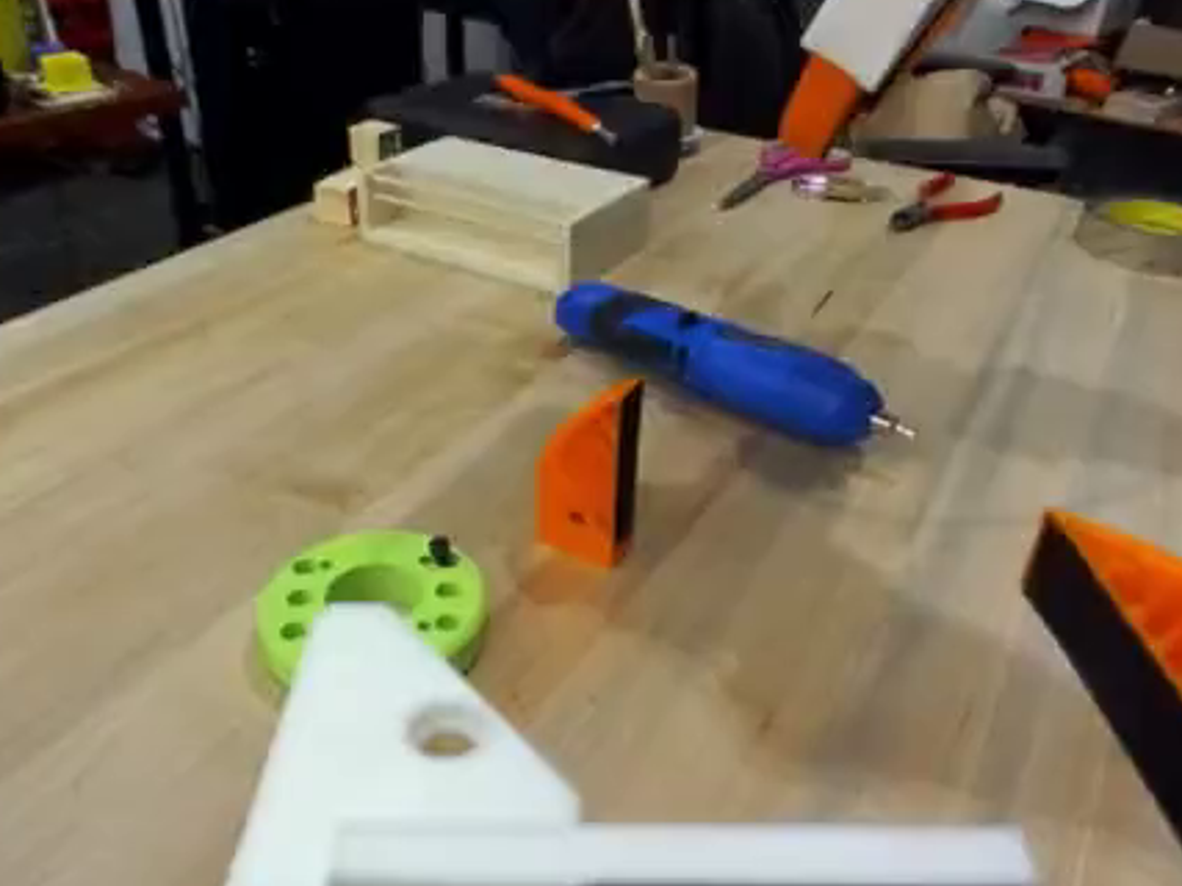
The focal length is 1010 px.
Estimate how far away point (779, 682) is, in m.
0.389
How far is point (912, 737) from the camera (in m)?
0.369
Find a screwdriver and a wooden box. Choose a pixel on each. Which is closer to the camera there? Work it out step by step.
Screwdriver: pixel (723, 364), depth ~ 53.5 cm
Wooden box: pixel (496, 209), depth ~ 69.5 cm
Depths: 53.5 < 69.5
Closer to the camera: screwdriver
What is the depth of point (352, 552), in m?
0.416
